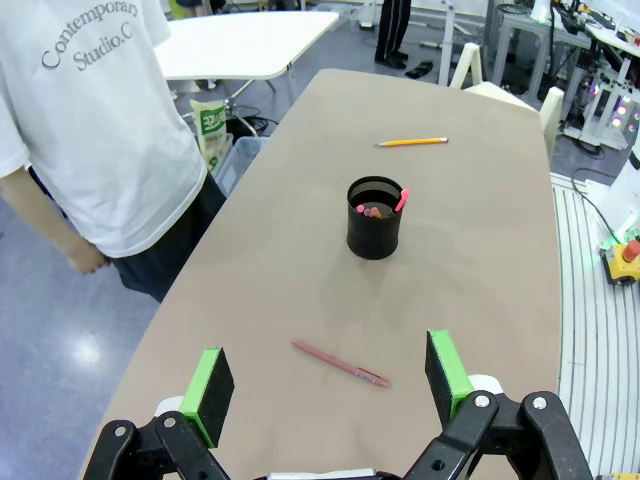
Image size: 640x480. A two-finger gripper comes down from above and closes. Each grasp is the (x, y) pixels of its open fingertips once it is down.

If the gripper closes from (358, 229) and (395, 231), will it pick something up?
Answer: No

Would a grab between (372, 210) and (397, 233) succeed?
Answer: Yes

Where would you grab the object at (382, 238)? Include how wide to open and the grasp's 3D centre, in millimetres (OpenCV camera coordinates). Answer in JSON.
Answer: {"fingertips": [[345, 205], [409, 210]], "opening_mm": 90, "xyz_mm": [78, -53, 496]}

